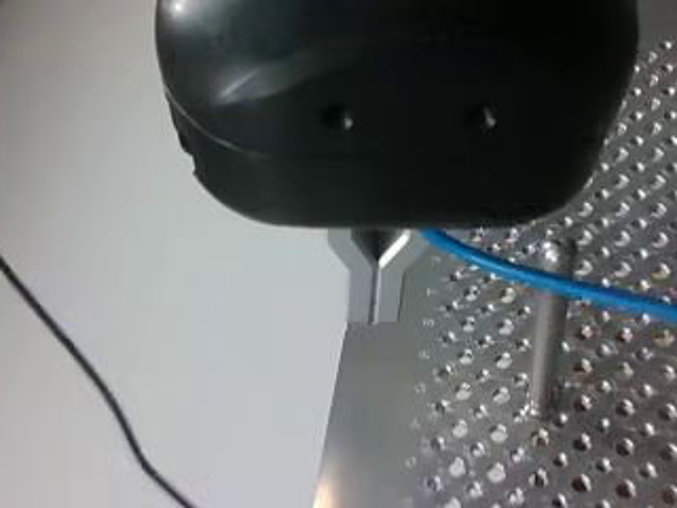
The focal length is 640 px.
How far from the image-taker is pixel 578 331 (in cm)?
35.6

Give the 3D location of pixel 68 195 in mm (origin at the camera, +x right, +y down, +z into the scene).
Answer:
(-215, -46, 511)

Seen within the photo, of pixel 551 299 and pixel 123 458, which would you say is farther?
pixel 123 458

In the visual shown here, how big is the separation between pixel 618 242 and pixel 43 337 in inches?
15.01

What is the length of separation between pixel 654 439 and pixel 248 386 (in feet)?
0.73

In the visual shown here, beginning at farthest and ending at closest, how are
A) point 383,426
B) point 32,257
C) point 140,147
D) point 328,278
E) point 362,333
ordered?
1. point 140,147
2. point 32,257
3. point 328,278
4. point 362,333
5. point 383,426

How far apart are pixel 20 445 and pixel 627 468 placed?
0.36 m

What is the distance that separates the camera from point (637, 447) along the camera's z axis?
1.040 feet

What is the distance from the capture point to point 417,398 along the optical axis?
1.160 ft

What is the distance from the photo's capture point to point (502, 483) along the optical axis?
32.2 cm

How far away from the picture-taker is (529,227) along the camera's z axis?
393 millimetres

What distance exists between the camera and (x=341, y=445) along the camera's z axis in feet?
1.15

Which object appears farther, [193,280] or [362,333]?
[193,280]

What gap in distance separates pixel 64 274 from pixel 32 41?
28.6cm

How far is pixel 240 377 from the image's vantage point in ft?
1.29

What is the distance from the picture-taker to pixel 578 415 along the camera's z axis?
0.33 metres

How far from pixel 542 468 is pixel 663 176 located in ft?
0.62

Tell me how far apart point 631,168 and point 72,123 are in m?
0.44

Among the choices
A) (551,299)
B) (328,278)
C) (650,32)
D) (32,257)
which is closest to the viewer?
(551,299)

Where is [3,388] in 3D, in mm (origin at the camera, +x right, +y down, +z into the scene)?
(-228, 91, 433)

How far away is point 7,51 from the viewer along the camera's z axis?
0.63 meters

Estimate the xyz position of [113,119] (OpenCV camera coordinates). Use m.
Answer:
(-0.191, -0.114, 0.545)

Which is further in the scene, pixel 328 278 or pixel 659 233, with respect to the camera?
pixel 328 278
